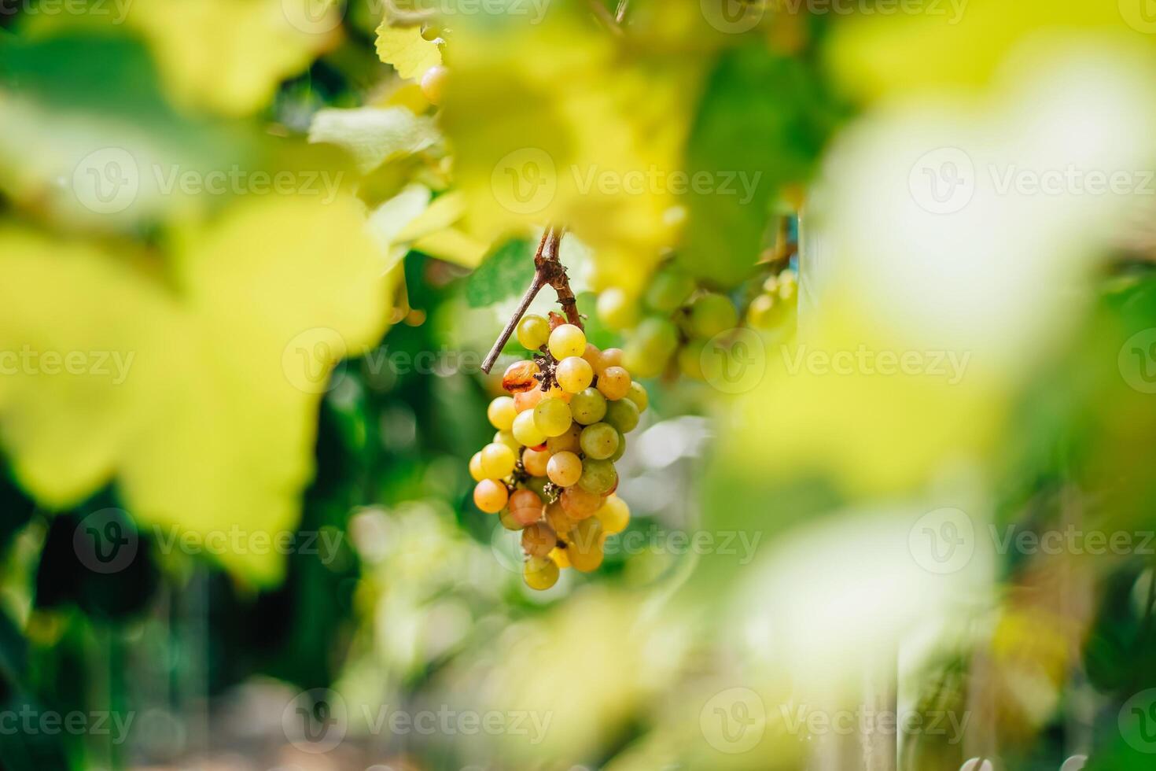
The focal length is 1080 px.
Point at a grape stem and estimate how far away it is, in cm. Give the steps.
Pixel: (540, 280)
Edges: (488, 374), (565, 228)
Size in the image = √((565 − 488)² + (374 − 228)²) = 165 px
Actual size ≈ 7.2 cm
Depth = focal length × actual size ÷ size in the image = 1080 × 7.2 ÷ 165 = 47.1 cm
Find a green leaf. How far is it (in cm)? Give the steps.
Pixel: (502, 274)
Edges: (469, 303), (533, 245)
Size in the image = √((533 − 469)² + (303 − 245)²) = 86 px
Actual size ≈ 4.8 cm
Depth = focal length × actual size ÷ size in the image = 1080 × 4.8 ÷ 86 = 60.3 cm
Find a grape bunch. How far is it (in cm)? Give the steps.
Pixel: (560, 448)
Edges: (546, 588), (568, 325)
Size in the image = √((568 − 546)² + (588 − 325)²) = 264 px
Actual size ≈ 12.7 cm
Depth = focal length × actual size ÷ size in the image = 1080 × 12.7 ÷ 264 = 52.0 cm
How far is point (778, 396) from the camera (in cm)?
22.3
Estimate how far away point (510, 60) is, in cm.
30.0
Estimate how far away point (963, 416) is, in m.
0.216
